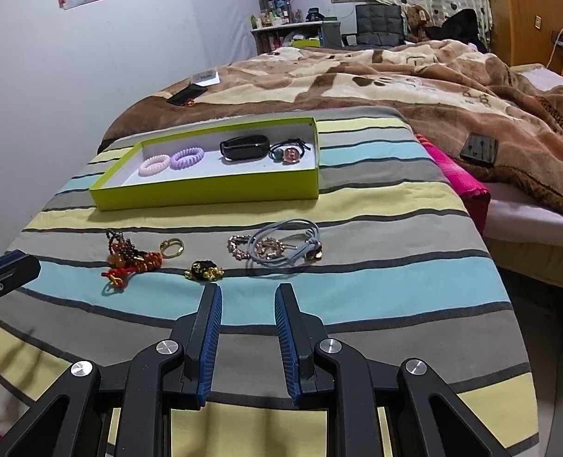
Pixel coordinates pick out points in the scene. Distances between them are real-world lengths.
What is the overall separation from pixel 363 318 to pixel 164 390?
13.6cm

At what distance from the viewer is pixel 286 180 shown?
0.858 feet

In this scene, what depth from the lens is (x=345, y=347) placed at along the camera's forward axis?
0.079 metres

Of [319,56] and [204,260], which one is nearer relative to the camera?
[204,260]

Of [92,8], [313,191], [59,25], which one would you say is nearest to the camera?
[313,191]

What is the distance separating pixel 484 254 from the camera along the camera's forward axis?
190 mm

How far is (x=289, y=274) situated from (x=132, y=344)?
0.125 m

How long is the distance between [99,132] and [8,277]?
5.404 feet

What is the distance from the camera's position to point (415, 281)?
18.4cm

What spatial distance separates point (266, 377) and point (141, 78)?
6.278ft

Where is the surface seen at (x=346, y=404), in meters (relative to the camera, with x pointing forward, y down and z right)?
(0.058, 0.042, 0.017)

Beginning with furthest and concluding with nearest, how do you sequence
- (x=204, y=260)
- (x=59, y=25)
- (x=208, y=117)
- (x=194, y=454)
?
(x=59, y=25)
(x=208, y=117)
(x=204, y=260)
(x=194, y=454)

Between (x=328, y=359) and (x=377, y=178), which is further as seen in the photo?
(x=377, y=178)

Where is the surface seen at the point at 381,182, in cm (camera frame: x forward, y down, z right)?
(27.7, -4.6, 10.4)

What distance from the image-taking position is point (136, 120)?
80.6 centimetres

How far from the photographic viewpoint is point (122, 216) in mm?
294

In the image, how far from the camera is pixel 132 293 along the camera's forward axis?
0.669 ft

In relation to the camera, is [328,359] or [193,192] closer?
[328,359]

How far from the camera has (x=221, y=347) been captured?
16.5 centimetres

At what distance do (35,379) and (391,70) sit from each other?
130.0 cm

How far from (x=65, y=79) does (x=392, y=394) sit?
1773 millimetres

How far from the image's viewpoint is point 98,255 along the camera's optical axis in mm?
246

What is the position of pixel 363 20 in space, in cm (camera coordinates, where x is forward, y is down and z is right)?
(196.1, -182.3, 79.9)
